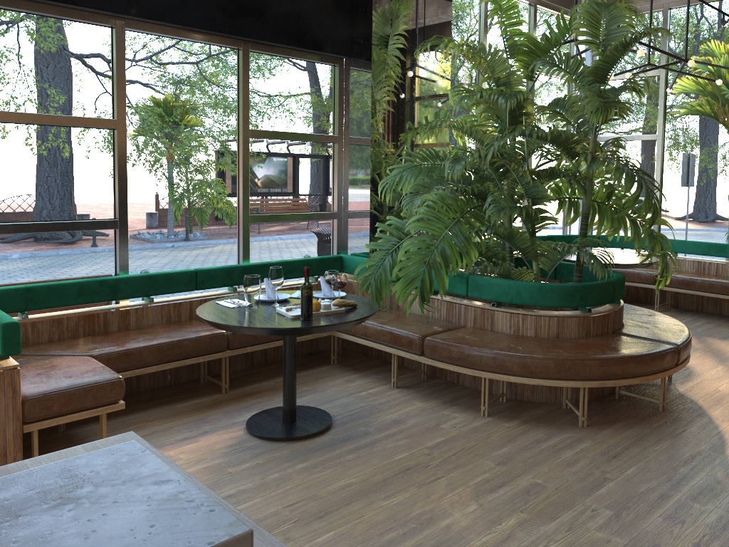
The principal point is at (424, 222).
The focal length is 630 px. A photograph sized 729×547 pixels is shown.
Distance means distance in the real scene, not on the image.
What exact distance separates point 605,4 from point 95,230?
408 cm

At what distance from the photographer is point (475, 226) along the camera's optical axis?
495 centimetres

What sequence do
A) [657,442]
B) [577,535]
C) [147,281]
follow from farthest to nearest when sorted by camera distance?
[147,281], [657,442], [577,535]

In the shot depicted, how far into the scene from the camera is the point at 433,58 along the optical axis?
606 centimetres

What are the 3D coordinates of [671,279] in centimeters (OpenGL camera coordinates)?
(288, -66, -737)

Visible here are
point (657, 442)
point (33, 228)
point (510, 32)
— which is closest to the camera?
point (657, 442)

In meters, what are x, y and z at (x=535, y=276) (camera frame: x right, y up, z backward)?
(0.89, -0.43, -5.05)

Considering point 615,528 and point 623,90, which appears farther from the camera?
point 623,90

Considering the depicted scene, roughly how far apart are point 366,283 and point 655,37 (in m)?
5.31

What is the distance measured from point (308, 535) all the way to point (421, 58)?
435cm

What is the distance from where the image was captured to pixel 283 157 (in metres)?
5.45

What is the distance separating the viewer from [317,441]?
3.73 metres

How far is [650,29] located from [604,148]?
1.06 metres

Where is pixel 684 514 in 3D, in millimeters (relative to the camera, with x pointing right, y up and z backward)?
(1231, -1379, -2991)

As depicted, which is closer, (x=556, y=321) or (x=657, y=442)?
(x=657, y=442)

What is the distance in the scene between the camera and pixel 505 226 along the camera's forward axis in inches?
203

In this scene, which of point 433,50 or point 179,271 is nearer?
point 179,271

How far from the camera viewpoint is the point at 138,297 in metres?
4.44

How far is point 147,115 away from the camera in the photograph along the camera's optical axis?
460 centimetres

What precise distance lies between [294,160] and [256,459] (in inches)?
109

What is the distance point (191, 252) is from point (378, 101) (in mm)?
2031

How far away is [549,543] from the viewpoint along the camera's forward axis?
2730 mm

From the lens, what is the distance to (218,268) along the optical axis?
4.86 metres
